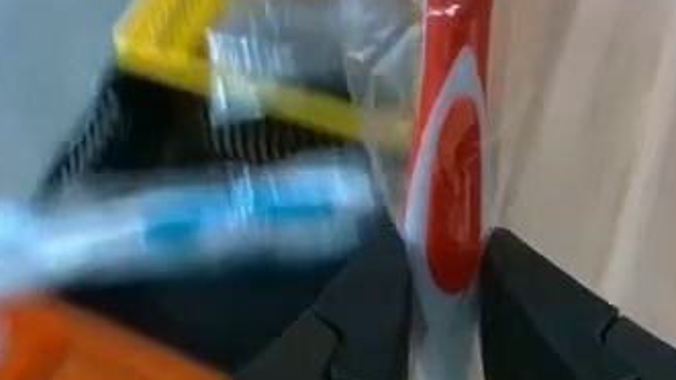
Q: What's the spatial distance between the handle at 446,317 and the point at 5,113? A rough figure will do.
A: 1.60 meters
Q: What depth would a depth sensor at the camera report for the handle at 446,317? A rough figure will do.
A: 0.10 meters
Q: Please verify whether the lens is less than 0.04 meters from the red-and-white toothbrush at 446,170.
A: no
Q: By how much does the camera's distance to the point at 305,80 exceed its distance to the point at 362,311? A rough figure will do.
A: 0.20 meters
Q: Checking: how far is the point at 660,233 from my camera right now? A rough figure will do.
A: 0.28 meters
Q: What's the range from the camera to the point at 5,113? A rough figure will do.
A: 1.50 meters
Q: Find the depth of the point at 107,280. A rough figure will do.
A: 0.30 meters
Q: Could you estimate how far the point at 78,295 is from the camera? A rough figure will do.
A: 0.28 meters
